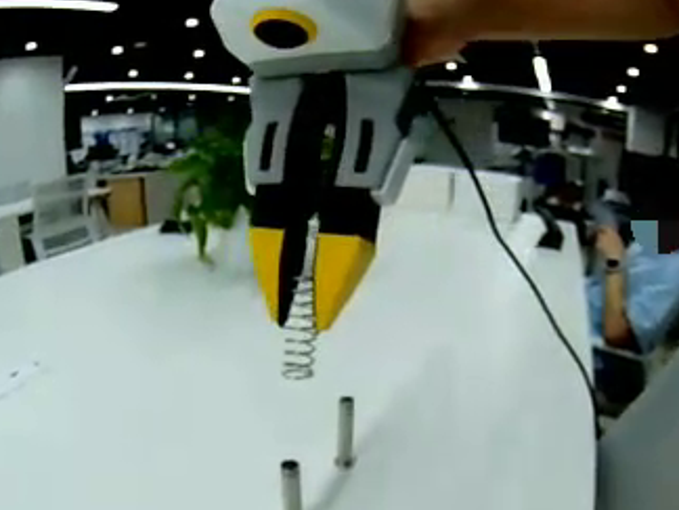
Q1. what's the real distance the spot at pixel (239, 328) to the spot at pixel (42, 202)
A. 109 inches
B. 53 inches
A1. A

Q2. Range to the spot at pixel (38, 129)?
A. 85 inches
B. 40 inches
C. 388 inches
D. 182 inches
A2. D

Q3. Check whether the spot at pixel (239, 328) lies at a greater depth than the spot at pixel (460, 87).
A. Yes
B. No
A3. B

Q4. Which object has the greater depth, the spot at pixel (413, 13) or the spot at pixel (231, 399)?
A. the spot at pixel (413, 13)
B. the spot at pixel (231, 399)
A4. B

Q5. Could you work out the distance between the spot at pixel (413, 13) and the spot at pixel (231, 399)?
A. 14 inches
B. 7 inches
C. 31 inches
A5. A

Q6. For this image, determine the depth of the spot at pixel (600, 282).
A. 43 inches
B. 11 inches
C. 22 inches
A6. A

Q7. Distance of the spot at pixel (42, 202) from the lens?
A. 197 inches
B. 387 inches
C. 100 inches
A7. C

